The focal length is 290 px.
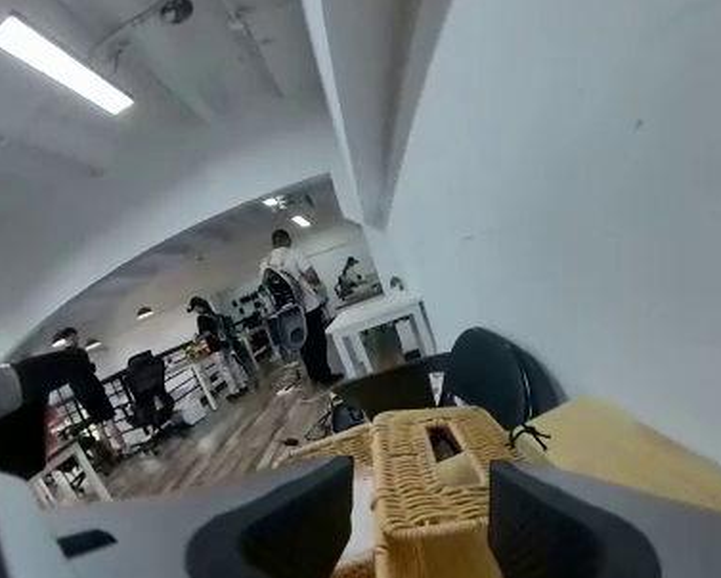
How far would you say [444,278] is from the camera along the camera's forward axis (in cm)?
93.1

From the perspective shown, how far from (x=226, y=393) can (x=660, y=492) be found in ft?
16.595

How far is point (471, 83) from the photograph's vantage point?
36.3 centimetres

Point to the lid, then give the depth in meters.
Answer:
[435,446], 0.239 meters

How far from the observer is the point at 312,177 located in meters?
2.893

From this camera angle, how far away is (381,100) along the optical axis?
0.830 metres

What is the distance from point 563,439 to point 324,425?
2.165 meters

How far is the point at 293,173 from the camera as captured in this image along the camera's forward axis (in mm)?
2904

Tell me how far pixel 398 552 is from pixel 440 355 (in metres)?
0.890

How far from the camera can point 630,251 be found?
182 mm

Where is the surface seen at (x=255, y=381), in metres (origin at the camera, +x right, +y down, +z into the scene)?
(-1.711, 1.426, 4.455)

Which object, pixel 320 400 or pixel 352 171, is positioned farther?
pixel 320 400

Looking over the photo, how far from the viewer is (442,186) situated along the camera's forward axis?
65.5 cm

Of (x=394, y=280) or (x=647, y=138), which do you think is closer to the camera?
(x=647, y=138)

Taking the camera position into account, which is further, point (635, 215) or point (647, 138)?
point (635, 215)

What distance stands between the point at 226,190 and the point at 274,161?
1.883 ft

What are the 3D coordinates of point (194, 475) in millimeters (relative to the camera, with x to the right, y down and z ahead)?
(-1455, 1467, 2026)

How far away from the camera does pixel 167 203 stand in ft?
9.923
